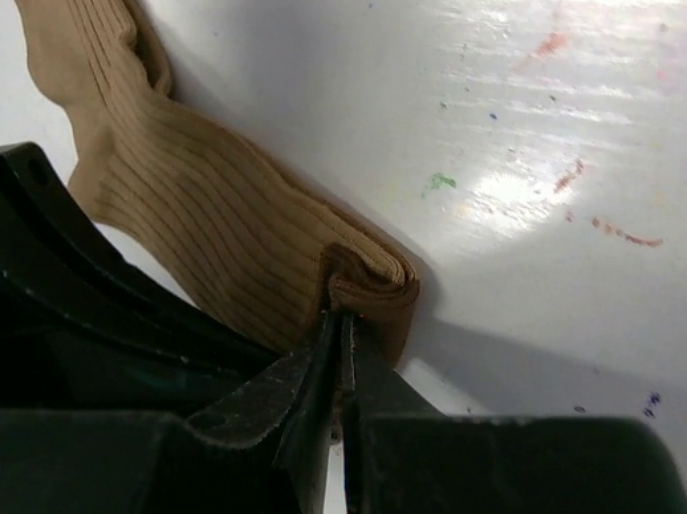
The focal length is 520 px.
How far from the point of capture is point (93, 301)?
0.13m

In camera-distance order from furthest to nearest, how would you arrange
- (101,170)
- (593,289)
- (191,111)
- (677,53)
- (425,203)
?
(101,170), (191,111), (425,203), (593,289), (677,53)

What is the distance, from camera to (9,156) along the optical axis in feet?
0.44

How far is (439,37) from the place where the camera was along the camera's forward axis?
119 millimetres

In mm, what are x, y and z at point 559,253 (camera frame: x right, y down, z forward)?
(48, -1, 114)

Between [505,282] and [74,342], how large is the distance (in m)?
0.11

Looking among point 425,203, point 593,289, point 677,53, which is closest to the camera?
point 677,53

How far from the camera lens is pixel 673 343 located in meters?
0.10

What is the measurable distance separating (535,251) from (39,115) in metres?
0.27

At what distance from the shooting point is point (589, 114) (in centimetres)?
10.2

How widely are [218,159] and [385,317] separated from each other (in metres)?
0.08

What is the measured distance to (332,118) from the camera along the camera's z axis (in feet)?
0.48

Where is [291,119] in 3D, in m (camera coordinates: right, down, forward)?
(-0.016, -0.041, 0.157)

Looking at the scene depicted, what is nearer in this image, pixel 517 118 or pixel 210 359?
pixel 517 118

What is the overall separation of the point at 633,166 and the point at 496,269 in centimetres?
3.8

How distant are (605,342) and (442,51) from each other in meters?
0.07

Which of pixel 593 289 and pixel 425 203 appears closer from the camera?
pixel 593 289

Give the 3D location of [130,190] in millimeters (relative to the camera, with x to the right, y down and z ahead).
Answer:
(-80, -25, 197)

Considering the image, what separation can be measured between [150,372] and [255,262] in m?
0.05

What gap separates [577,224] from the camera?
0.11 m

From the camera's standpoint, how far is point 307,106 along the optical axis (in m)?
0.15

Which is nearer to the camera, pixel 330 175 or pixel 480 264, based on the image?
pixel 480 264

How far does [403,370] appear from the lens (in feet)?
0.51
